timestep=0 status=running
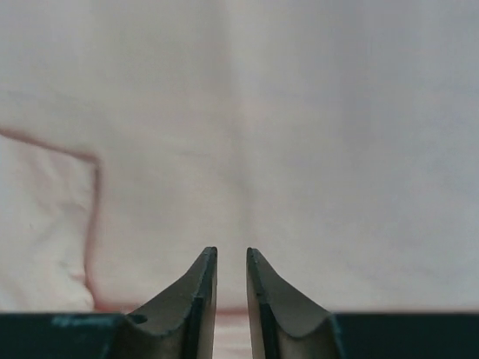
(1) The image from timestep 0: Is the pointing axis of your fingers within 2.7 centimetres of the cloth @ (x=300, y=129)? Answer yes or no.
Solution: no
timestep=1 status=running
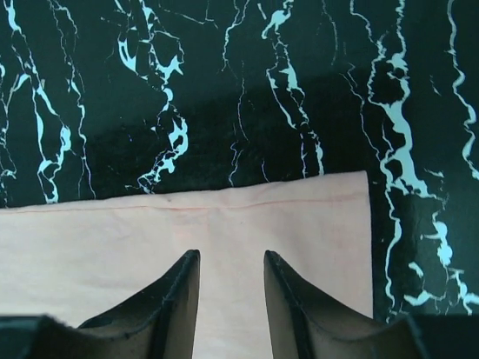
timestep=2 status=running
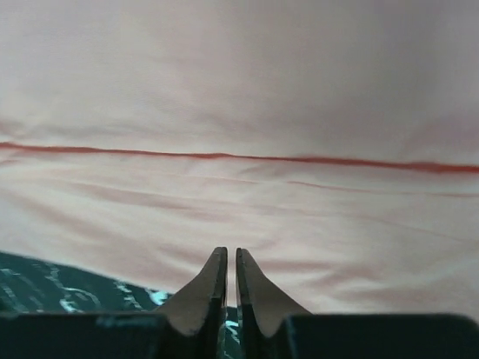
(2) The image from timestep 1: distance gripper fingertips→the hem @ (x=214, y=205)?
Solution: about 11.2 centimetres
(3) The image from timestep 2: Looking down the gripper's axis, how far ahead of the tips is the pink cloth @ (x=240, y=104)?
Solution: about 7.5 centimetres
